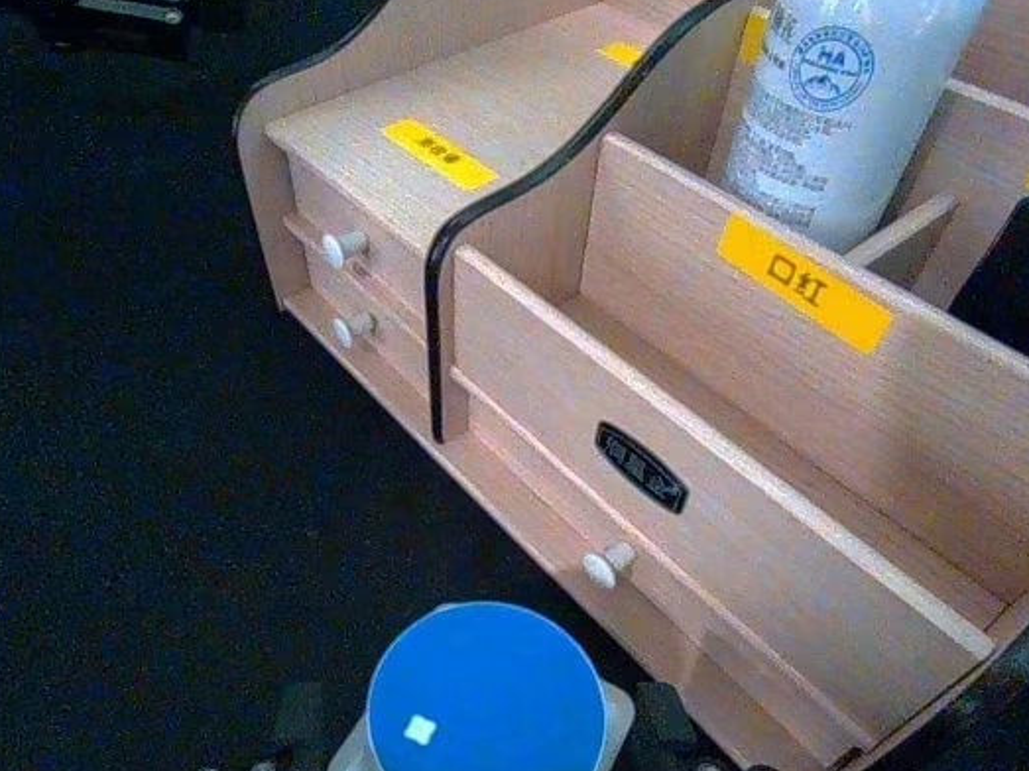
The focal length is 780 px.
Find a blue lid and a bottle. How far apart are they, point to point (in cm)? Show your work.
Blue lid: pixel (484, 716), depth ≈ 17.2 cm
Bottle: pixel (856, 63), depth ≈ 17.3 cm
Gap in the image plane ≈ 16.9 cm
Depth gap = 17.3 - 17.2 = 0.1 cm
Total distance = √(gap in the image plane² + depth gap²) = √(16.9² + 0.1²) = 16.9 cm
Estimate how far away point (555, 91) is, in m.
0.292
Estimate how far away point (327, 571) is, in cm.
25.8
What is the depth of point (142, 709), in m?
0.230
